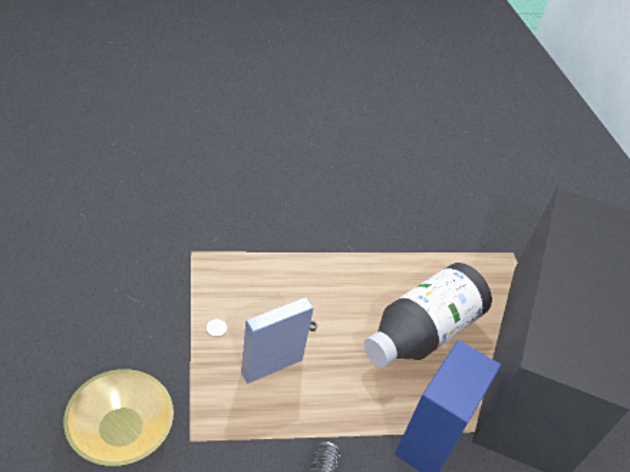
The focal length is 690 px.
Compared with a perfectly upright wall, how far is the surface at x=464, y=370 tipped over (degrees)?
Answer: 90
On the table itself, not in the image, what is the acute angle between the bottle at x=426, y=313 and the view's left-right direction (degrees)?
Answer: 41
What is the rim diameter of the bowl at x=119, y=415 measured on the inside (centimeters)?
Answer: 8.2
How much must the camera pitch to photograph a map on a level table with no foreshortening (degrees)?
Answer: 44
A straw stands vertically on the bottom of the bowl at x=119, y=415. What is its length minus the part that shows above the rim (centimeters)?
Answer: 2.0
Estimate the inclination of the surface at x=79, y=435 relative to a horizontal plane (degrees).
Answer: 43
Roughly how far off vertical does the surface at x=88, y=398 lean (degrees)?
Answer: 46
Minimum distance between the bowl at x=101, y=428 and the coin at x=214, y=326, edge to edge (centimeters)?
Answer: 8.1
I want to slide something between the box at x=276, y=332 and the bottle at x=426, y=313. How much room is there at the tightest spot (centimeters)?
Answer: 5.4
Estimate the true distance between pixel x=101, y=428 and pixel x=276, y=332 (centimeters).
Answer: 17.0
